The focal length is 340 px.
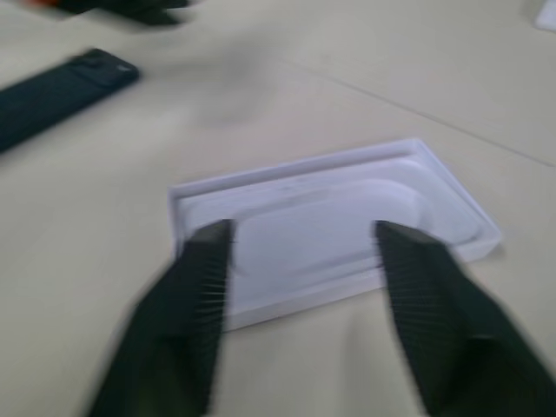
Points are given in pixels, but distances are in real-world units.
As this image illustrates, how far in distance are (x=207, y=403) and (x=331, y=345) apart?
0.075 meters

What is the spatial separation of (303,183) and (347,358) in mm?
117

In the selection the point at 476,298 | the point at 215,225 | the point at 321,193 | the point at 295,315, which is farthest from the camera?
the point at 321,193

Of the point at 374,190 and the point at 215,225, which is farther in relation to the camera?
the point at 374,190

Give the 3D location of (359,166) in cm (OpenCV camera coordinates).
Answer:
(5.8, -2.8, 23.2)

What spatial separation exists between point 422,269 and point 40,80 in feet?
1.175

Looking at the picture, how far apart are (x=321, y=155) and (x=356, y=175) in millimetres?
29

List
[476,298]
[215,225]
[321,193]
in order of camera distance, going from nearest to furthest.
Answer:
[476,298], [215,225], [321,193]

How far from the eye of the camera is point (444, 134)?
25.1 centimetres

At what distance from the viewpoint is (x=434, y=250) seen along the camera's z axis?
3.02 inches

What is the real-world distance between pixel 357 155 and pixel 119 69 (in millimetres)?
234

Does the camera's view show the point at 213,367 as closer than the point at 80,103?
Yes

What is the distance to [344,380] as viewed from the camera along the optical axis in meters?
0.121

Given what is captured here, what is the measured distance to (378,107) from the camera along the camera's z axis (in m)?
0.274

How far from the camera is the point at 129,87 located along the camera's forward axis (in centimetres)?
30.3

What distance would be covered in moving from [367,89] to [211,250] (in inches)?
10.14

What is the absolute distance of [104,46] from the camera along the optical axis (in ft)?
1.148

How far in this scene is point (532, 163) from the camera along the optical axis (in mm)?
229

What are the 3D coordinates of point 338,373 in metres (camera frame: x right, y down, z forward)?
(0.024, 0.060, 0.124)

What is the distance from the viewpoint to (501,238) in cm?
19.1

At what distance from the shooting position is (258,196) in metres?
0.217

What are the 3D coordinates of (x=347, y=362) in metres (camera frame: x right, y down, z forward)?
(0.028, 0.058, 0.129)
